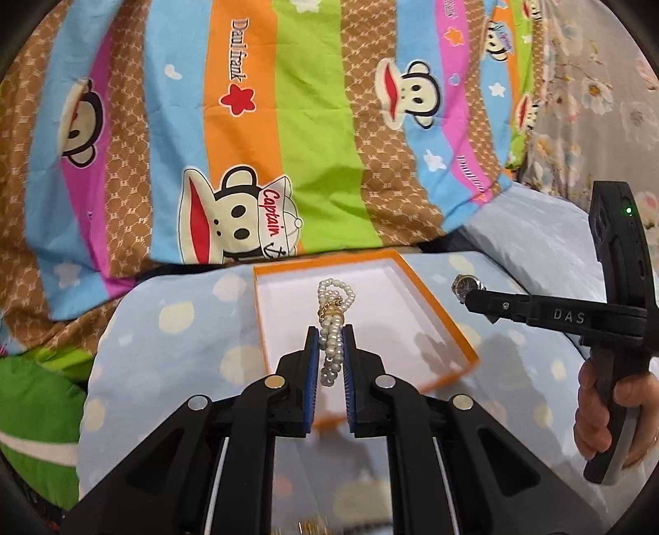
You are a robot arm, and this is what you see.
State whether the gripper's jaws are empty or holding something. Holding a beaded strand
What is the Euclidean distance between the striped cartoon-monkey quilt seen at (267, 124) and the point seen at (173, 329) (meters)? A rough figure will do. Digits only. 0.36
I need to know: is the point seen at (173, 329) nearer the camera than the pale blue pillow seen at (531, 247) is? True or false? True.
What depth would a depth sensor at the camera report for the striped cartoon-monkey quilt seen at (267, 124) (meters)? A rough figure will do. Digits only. 0.39
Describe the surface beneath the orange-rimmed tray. It rests on light blue fabric with pale polka dots.
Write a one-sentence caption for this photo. A black gripper holds a string of pearl-like beads in front of a white tray with an orange rim, while a hand grips a second device at the right.
